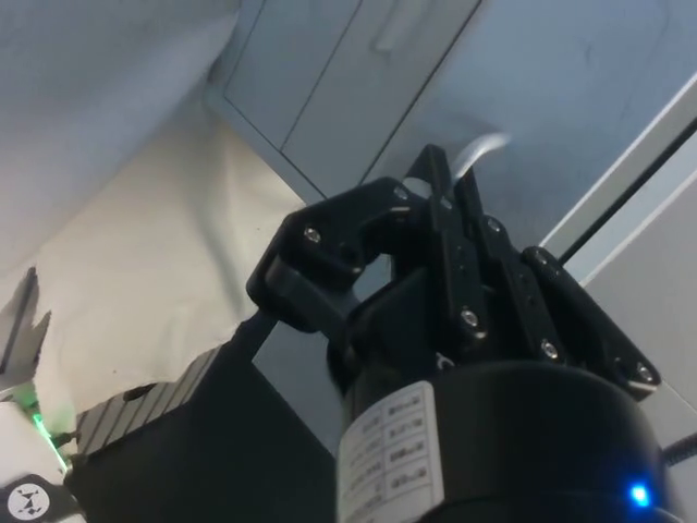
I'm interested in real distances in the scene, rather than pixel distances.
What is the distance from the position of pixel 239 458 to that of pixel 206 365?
177mm

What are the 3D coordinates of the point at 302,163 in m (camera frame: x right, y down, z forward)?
(-0.040, -0.090, 0.546)

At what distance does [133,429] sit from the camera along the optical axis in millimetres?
1121

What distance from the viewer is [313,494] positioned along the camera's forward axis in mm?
1168

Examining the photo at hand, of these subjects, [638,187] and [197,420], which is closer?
[638,187]

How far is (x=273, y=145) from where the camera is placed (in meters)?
0.56

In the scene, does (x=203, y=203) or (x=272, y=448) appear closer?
(x=203, y=203)

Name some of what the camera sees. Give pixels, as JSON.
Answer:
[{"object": "slim handle", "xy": [479, 147]}]

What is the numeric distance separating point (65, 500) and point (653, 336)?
1.10 metres

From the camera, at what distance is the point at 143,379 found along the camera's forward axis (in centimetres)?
96.1

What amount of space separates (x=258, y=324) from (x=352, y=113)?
71.3 cm

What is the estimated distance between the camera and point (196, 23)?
0.52 metres

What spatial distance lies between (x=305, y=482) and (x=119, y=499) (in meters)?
0.31

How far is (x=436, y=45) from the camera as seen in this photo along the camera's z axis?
453 millimetres

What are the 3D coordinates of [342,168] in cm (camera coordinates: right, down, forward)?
(-0.6, -8.3, 52.3)

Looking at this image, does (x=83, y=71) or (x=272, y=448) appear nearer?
(x=83, y=71)

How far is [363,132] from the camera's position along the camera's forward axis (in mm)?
504

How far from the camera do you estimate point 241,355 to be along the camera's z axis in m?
1.21
